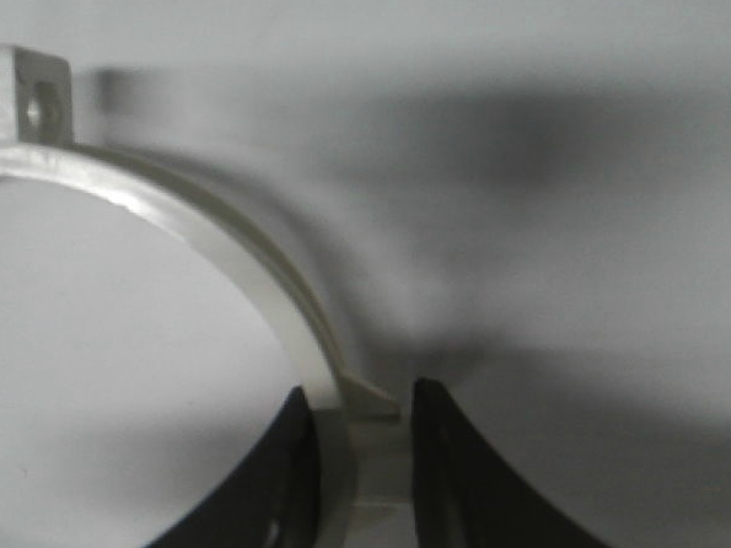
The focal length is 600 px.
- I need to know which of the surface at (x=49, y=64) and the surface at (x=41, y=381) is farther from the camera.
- the surface at (x=41, y=381)
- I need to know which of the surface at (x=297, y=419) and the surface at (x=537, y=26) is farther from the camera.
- the surface at (x=537, y=26)
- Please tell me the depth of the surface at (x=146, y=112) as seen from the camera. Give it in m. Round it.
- 0.12 m
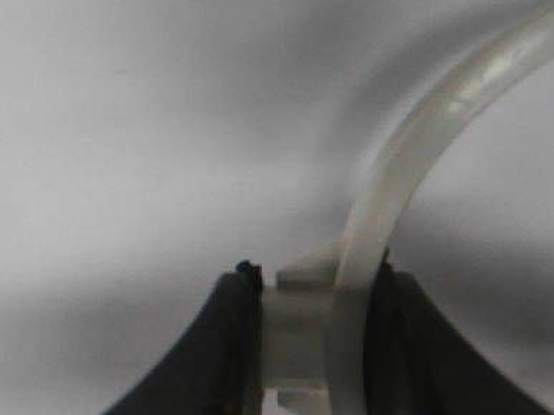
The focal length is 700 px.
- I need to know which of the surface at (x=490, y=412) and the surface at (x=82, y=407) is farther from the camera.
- the surface at (x=82, y=407)
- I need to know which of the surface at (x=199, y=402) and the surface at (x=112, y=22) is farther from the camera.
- the surface at (x=112, y=22)
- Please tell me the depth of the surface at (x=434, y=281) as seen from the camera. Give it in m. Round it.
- 0.16 m
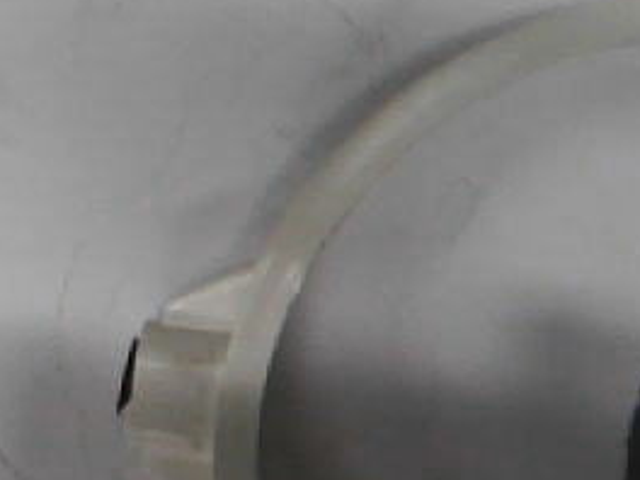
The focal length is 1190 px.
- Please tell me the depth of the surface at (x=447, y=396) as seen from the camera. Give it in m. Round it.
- 0.18 m
